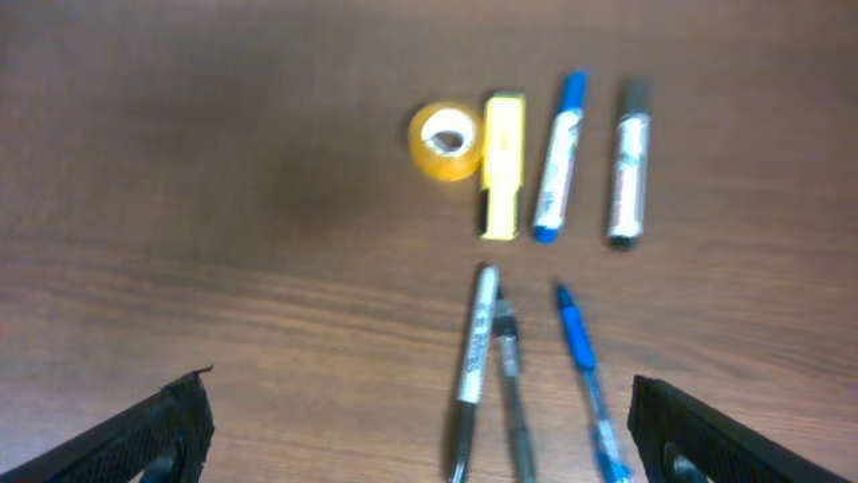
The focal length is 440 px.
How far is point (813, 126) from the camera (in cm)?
33.1
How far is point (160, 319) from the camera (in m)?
0.292
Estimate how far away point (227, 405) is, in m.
0.274
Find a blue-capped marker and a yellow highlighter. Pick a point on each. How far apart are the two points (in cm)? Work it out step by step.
Blue-capped marker: pixel (550, 215), depth ≈ 29.5 cm
Yellow highlighter: pixel (504, 106), depth ≈ 32.5 cm
Offset in the image plane ≈ 8.7 cm
Depth offset = 32.5 - 29.5 = 3.0 cm
Total distance = √(offset in the image plane² + depth offset²) = √(8.7² + 3.0²) = 9.2 cm
